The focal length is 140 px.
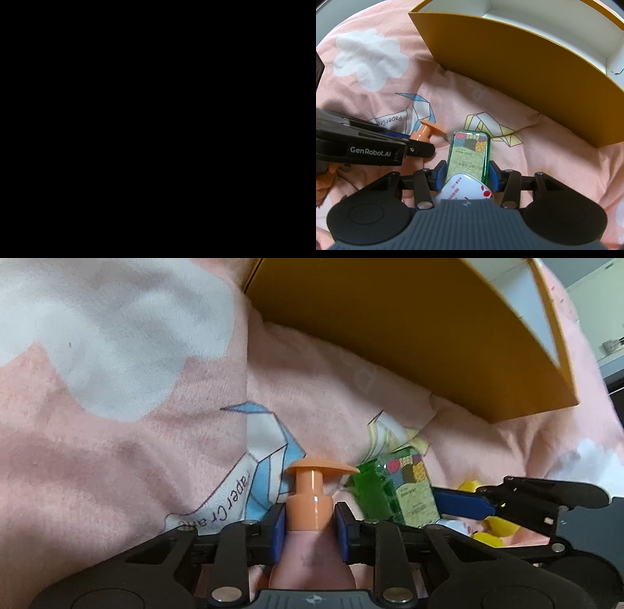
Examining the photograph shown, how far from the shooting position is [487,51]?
0.429 ft

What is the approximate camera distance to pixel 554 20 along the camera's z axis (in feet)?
0.621

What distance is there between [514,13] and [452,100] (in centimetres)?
25.3

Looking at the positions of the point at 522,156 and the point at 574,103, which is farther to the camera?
the point at 522,156

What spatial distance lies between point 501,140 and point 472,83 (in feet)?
0.284

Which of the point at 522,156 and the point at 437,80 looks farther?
the point at 437,80

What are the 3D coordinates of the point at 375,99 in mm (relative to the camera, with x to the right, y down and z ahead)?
(-126, -41, 166)

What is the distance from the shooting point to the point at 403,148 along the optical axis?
0.331 feet

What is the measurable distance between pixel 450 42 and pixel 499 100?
0.095 metres

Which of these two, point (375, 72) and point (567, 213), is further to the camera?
point (375, 72)

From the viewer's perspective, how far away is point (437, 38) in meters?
0.147

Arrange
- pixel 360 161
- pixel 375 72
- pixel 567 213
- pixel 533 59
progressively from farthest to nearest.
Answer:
1. pixel 375 72
2. pixel 533 59
3. pixel 360 161
4. pixel 567 213

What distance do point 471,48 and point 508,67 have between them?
45mm

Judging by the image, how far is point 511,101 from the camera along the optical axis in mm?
181

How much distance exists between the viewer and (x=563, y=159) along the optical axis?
0.141 meters

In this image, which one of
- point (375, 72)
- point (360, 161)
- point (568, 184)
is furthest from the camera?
point (375, 72)

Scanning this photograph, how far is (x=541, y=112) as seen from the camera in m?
0.174

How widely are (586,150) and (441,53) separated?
0.238m

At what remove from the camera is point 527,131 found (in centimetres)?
17.2

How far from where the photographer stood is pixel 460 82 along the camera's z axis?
0.646 ft

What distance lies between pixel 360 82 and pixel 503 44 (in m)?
0.190

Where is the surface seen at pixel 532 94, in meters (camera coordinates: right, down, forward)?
(0.075, -0.041, 0.153)

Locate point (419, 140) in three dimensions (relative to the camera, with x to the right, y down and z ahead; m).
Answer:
(-0.059, 0.013, 0.171)
